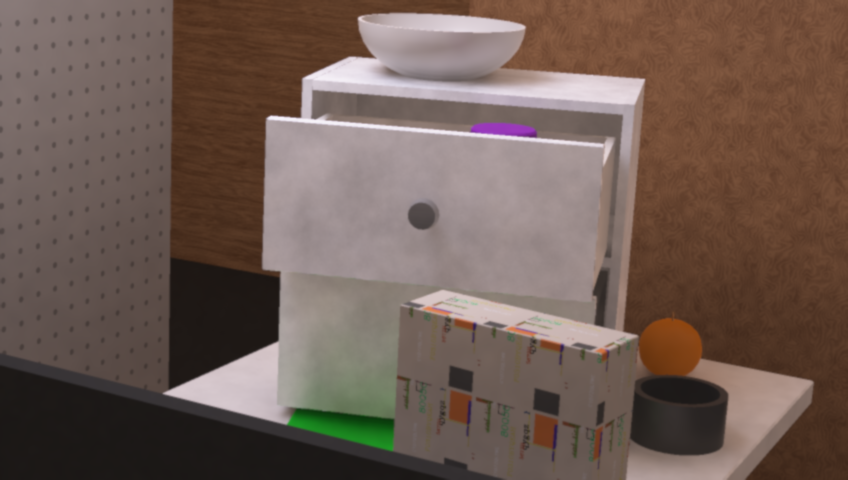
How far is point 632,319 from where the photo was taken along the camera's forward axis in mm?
1972

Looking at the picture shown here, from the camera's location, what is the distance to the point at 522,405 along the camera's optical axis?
3.583ft

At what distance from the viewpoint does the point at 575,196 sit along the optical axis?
1281mm

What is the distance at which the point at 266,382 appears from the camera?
154.1 centimetres

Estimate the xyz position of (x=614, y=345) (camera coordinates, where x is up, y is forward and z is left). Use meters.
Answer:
(-0.075, 1.067, -0.135)

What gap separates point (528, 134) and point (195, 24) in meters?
3.117

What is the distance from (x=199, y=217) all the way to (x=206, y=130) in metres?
0.266

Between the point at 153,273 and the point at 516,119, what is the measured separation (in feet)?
2.015

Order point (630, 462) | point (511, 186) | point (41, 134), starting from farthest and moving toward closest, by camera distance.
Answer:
point (41, 134)
point (630, 462)
point (511, 186)

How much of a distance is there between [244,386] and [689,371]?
1.551ft

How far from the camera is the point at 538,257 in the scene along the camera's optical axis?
1300 mm

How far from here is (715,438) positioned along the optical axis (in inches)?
55.62

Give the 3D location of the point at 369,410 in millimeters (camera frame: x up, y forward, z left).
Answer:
(-162, 1428, 52)

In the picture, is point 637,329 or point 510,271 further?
point 637,329

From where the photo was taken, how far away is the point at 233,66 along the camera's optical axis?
14.175ft

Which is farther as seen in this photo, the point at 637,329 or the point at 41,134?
the point at 637,329

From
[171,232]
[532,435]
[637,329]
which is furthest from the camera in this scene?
[171,232]

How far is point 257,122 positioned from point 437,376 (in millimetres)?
3258

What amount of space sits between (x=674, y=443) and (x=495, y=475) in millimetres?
338

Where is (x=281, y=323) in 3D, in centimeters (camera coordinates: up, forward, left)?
(-7.9, 142.5, 13.5)

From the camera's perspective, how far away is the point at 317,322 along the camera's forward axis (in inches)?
55.83

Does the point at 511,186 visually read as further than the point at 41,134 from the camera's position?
No

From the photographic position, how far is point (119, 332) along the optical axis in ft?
6.447
